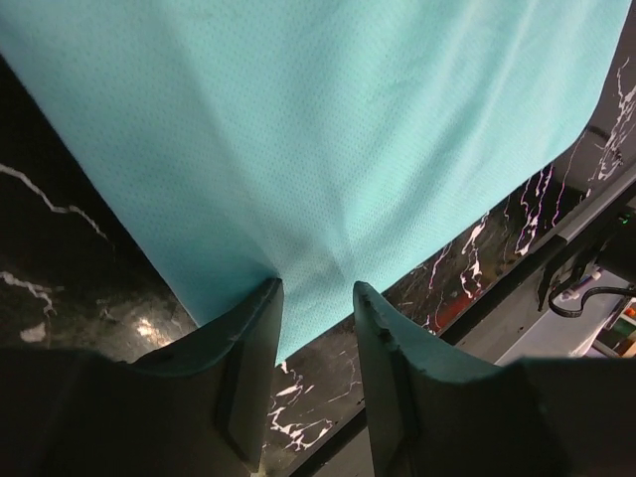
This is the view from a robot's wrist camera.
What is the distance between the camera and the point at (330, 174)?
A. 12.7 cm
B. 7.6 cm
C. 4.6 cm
A. 12.7 cm
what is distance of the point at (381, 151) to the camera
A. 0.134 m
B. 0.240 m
A. 0.134 m
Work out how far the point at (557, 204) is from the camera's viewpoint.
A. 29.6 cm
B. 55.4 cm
A. 29.6 cm
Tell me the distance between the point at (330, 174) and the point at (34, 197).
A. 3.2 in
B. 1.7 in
A. 3.2 in
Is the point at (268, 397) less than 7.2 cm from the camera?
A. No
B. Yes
A. No
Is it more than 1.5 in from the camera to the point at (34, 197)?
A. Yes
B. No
A. Yes
